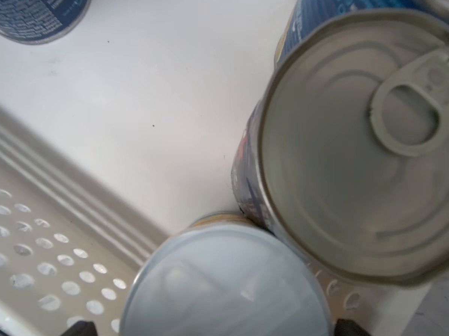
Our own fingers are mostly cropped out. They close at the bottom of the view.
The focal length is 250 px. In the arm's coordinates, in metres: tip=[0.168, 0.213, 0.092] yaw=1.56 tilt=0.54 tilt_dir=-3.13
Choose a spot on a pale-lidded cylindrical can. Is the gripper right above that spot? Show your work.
Pale-lidded cylindrical can: at (224, 301)
Spot straight below the gripper: (218, 333)
Gap right in the picture ≈ 0.002 m
Gap up in the picture ≈ 0.014 m
Picture right, in the arm's axes = (cos(yaw), sin(yaw)) = (cos(1.56), sin(1.56)) = (0.011, 1.000)
Picture up, in the arm's axes = (-sin(yaw), cos(yaw)) = (-1.000, 0.011)
Move = gap right · picture right + gap up · picture up = 0.002 · (0.011, 1.000) + 0.014 · (-1.000, 0.011) = (-0.014, 0.002) m
Goal = tip + move = (0.168, 0.213) + (-0.014, 0.002) = (0.154, 0.215) m
Distance to move = √((-0.014)² + 0.002²) = 0.014 m
Lined up (within 0.02 m)? 0.014 < 0.02, so yes
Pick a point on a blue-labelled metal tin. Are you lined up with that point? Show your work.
Blue-labelled metal tin: at (379, 149)
Spot straight below the gripper: (218, 333)
Gap right in the picture ≈ 0.046 m
Gap up in the picture ≈ 0.061 m
Picture right, in the arm's axes = (cos(yaw), sin(yaw)) = (cos(1.56), sin(1.56)) = (0.011, 1.000)
Picture up, in the arm's axes = (-sin(yaw), cos(yaw)) = (-1.000, 0.011)
Move = gap right · picture right + gap up · picture up = 0.046 · (0.011, 1.000) + 0.061 · (-1.000, 0.011) = (-0.060, 0.047) m
Goal = tip + move = (0.168, 0.213) + (-0.060, 0.047) = (0.108, 0.260) m
Distance to move = √((-0.060)² + 0.047²) = 0.076 m
Lined up (within 0.02 m)? 0.076 ≥ 0.02, so no
